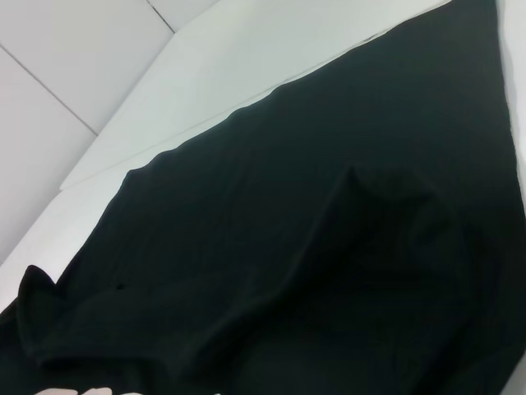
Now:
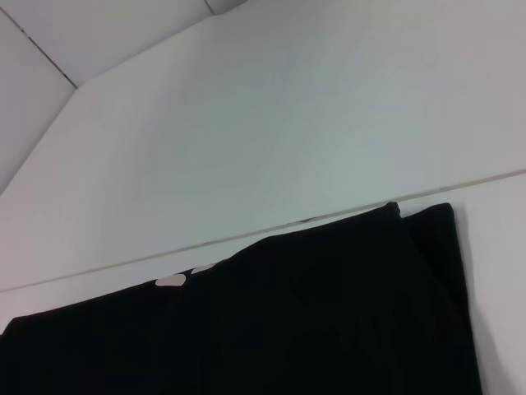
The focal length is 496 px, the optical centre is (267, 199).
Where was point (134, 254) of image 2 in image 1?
[227, 105]
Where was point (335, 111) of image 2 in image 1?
out of view
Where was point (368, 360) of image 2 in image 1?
[406, 87]
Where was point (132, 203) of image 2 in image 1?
[224, 80]
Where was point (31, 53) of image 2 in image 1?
[138, 0]
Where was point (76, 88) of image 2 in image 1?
[174, 33]
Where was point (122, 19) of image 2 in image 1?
out of view
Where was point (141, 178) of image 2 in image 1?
[231, 65]
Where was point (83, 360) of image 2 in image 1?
[190, 166]
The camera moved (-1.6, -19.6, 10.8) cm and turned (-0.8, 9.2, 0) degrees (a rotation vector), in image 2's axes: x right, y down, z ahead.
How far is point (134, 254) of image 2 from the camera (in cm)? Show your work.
Same point in image 1: (227, 105)
Lens distortion: small
Corrected for the turn = (227, 105) rotated by (0.8, -9.2, 0) degrees = (145, 95)
Parallax in y = 95 - 254 = -159 px
Pixels from centre = 95 - 199 = -104 px
Depth = (focal length * move down - pixels from centre * move ahead) / parallax = (496 * (-19.6) - (-104) * 10.8) / (-159) = (-9721.6 - (-1123.2)) / (-159) = -8598.4 / (-159) = 54.1 cm
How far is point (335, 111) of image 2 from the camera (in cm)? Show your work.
Same point in image 1: out of view, so can't triangulate
Depth ≈ 51.7 cm
